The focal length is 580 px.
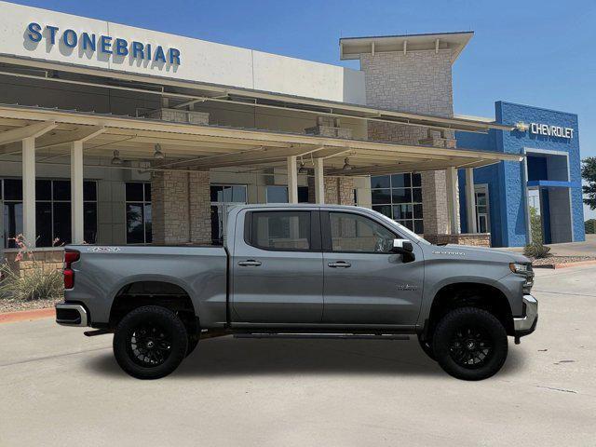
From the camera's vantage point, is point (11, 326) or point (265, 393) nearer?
point (265, 393)

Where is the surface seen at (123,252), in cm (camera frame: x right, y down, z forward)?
(-195, 33, 648)

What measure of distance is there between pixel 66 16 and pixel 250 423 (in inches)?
724

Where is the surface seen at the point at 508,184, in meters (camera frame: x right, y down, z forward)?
(12.61, -2.31, 34.69)

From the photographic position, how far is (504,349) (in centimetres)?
614

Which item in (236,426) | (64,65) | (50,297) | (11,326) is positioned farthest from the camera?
(64,65)

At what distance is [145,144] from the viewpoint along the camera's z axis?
17844 millimetres

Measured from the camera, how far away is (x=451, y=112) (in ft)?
97.1

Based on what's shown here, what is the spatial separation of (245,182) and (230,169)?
119 centimetres

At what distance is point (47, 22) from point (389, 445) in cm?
1898

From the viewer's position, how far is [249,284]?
642cm

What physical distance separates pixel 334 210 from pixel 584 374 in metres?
3.29

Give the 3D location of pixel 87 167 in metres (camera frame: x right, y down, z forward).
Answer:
(-7.62, -2.03, 20.95)

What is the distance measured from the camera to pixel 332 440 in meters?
4.44

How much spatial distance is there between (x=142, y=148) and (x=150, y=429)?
1492 cm

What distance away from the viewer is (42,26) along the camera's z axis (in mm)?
18859

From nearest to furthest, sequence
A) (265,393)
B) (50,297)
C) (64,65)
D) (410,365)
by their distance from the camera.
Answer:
1. (265,393)
2. (410,365)
3. (50,297)
4. (64,65)

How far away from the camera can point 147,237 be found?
75.7 feet

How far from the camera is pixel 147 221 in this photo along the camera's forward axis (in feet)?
75.6

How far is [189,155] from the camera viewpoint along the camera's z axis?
20578mm

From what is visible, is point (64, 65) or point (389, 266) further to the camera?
point (64, 65)

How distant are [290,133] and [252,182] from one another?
824 centimetres

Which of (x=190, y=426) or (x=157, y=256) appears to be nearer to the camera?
(x=190, y=426)
